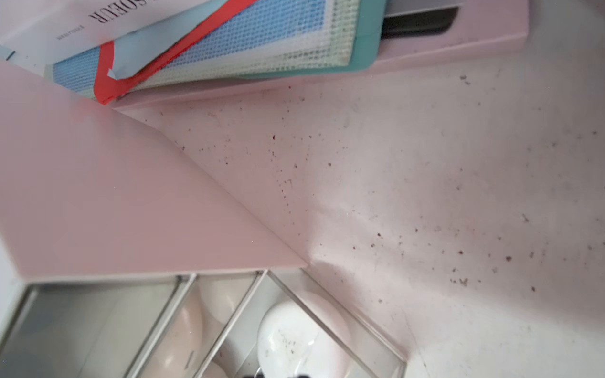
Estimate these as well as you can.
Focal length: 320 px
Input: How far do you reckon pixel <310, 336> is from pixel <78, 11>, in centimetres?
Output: 25.0 centimetres
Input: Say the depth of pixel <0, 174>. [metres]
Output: 0.084 metres
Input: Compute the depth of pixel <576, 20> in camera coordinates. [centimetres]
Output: 15.9 centimetres
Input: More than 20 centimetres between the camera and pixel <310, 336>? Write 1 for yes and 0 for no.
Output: 0
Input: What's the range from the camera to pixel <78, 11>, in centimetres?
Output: 22.0 centimetres
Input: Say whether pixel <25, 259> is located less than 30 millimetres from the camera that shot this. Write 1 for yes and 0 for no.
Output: 0
